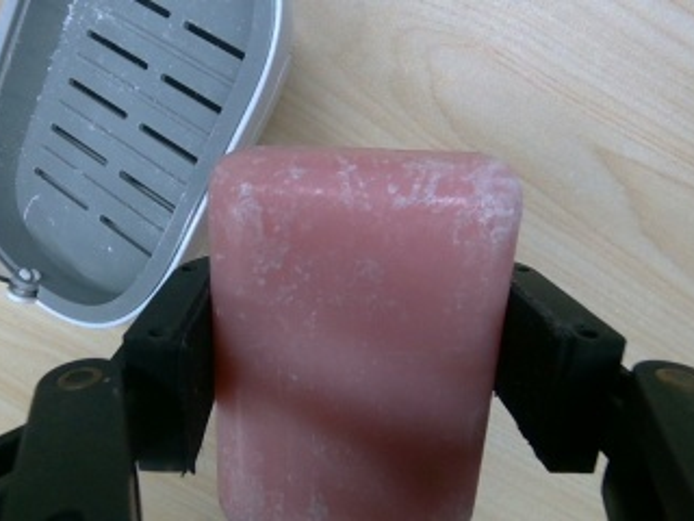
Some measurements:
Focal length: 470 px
> Please report the distance between the lens and the point at 72,59. Give it in millimeters. Just the number.
145
> farther from camera: the point at 491,452 than the point at 415,428?
Yep.
> How far does the camera sit from the point at 313,29? Give it in millimeters. Just the number.
167
> How far would I have to move to get from the point at 491,452 to the point at 428,407 in a straight line? Give it in millimeters. Just the number.
147
> Quick sanity check: the point at 428,407 more than 150 millimeters out from the camera?
Nope.
> how far apart the point at 415,428 and the point at 486,467
Give it in millimeters. Just the number.
149
> Find the depth of the point at 415,383. Give it in millimeters. Just the number.
81
> The point at 486,467 — depth? Give it in millimeters. Just the number.
210
